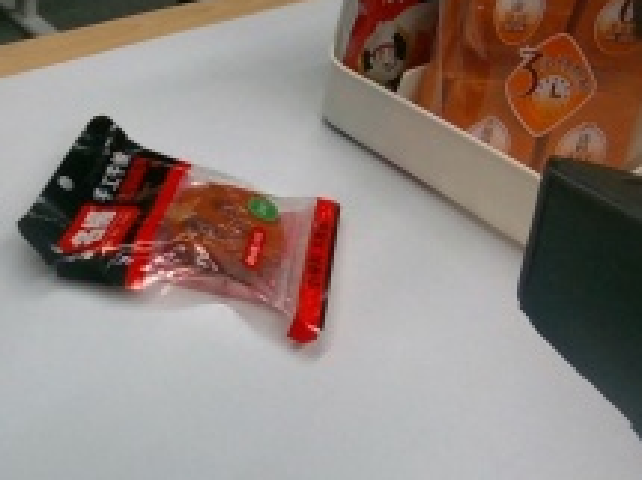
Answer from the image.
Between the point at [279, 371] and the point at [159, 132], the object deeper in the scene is the point at [159, 132].
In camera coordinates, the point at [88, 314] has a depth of 28.5 cm.
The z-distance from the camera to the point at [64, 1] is 193.9 cm.
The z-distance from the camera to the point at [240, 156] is 41.2 cm.
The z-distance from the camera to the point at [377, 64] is 42.8 cm.
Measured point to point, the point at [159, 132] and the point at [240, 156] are 5.5 cm apart.
